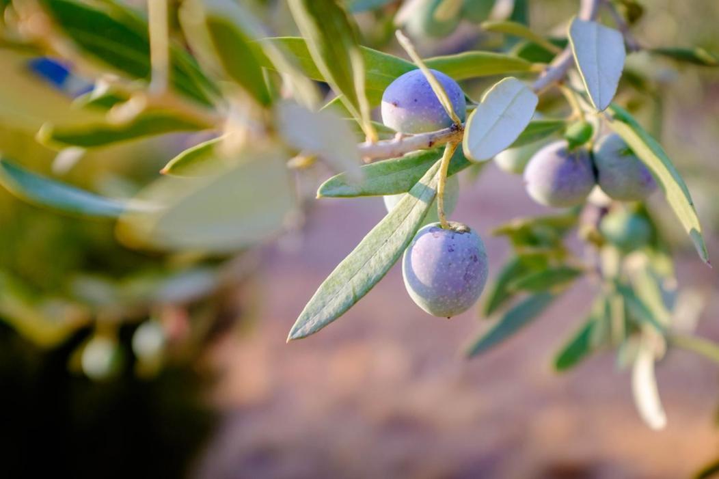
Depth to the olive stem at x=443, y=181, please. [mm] 220
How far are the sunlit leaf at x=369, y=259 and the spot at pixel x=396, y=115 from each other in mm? 32
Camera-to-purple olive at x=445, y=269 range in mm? 220
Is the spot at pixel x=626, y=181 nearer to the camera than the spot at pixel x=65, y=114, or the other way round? spot at pixel x=65, y=114
